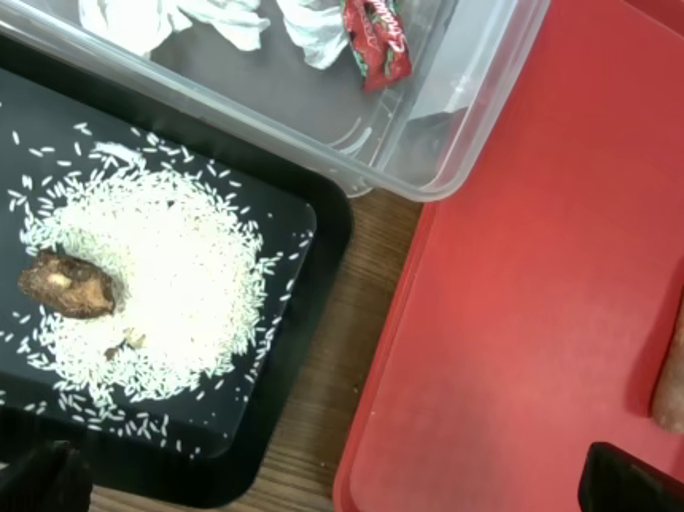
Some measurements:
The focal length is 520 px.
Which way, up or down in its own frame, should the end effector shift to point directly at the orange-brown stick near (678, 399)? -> Move down.
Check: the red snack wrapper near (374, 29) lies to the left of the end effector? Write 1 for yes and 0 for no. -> 0
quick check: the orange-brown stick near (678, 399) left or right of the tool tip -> Right for the orange-brown stick near (678, 399).
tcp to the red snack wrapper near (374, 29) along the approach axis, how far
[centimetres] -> 22.5 centimetres in the pointing direction.
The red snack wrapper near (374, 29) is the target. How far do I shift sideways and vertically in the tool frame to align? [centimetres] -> It's 2.1 centimetres right and 7.5 centimetres up in the gripper's frame.
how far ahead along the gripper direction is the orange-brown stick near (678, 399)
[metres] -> Estimated 0.227 metres.
